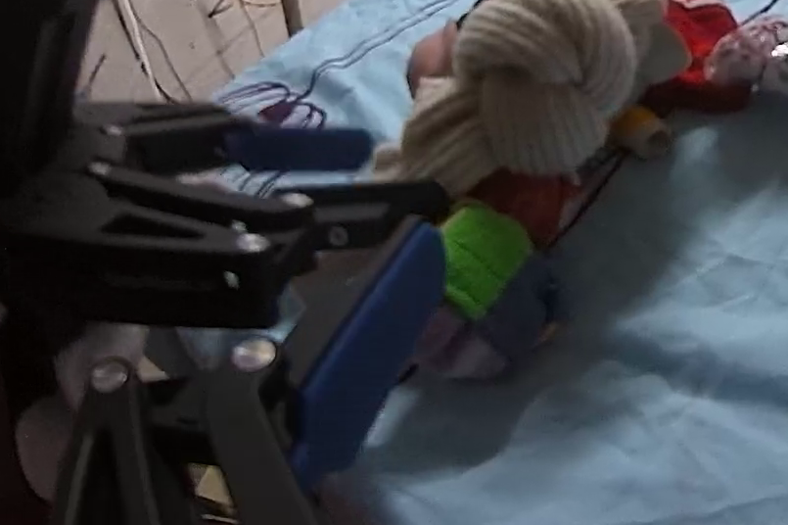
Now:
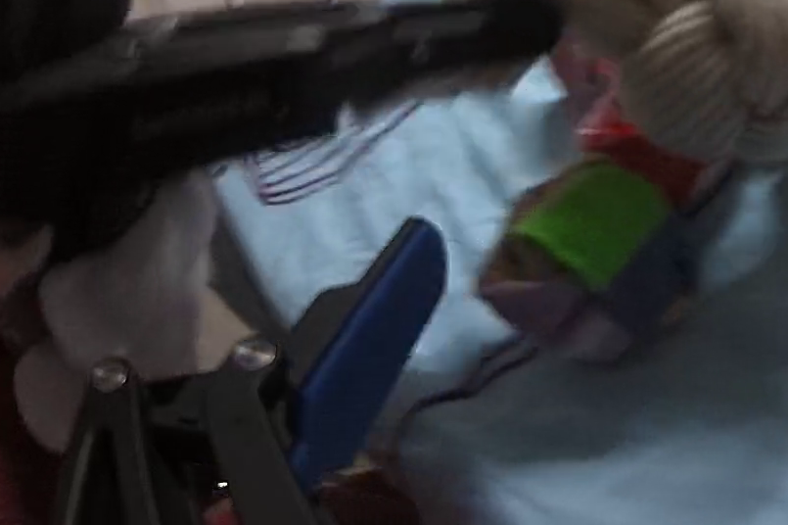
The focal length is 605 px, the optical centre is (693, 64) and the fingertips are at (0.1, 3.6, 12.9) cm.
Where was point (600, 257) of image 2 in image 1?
[477, 289]
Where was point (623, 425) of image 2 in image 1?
[497, 431]
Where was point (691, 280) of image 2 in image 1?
[553, 306]
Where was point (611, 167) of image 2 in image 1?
[485, 211]
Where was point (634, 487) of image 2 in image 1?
[507, 483]
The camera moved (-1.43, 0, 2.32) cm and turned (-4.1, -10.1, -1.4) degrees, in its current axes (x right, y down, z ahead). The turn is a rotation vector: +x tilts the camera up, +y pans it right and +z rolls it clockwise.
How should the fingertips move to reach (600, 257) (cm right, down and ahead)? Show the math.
Same point in image 1: (477, 289)
Lens distortion: too large to triangulate
Depth by eye ~ 13.8 cm
Right of the camera ~ -2.2 cm
Down from the camera ~ 4.6 cm
Offset = (right, down, depth) - fingertips = (-2.2, 4.6, 13.8) - (0.1, 3.6, 12.9) = (-2.3, 1.0, 0.9) cm
Between the fingers? maybe
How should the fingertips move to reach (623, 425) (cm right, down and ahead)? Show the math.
Same point in image 1: (497, 431)
Lens distortion: too large to triangulate
Depth by eye ~ 13.4 cm
Right of the camera ~ -1.8 cm
Down from the camera ~ 9.2 cm
Offset = (right, down, depth) - fingertips = (-1.8, 9.2, 13.4) - (0.1, 3.6, 12.9) = (-1.9, 5.6, 0.5) cm
Between the fingers? no
